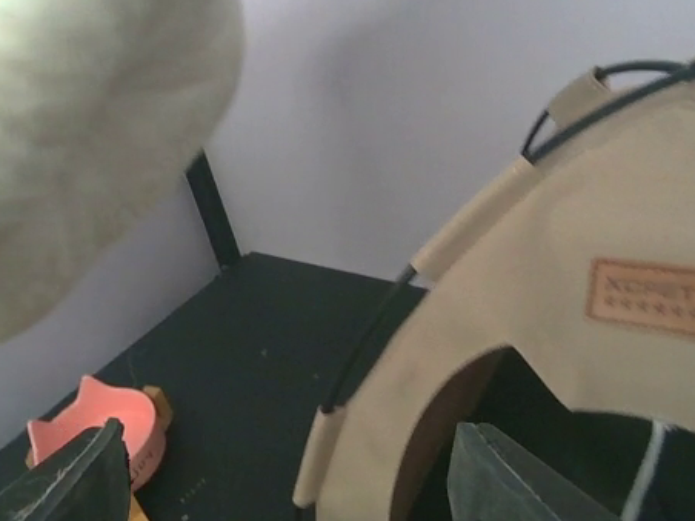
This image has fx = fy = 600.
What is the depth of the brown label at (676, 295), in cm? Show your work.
True size ≈ 2.8 cm
Opposite edges: (672, 332), (681, 266)
Size in pixels = √((681 - 672)² + (332 - 266)²) = 67 px
Distance from the camera = focal length × true size / size in pixels = 600 × 2.8 / 67 = 25.1 cm
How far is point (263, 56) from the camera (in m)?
0.727
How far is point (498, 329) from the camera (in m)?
0.291
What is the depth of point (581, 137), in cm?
27.4
